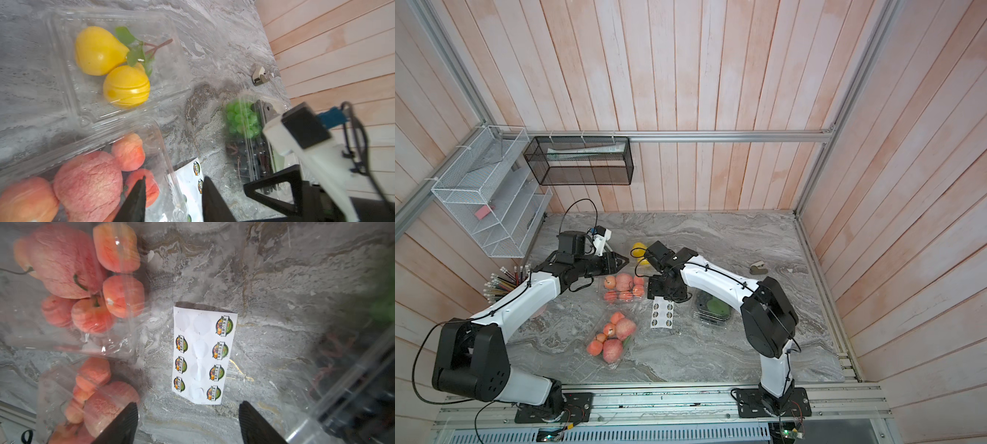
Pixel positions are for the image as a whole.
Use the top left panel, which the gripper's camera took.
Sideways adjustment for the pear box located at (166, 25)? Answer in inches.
0.6 to the left

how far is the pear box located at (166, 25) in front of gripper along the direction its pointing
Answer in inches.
11.9

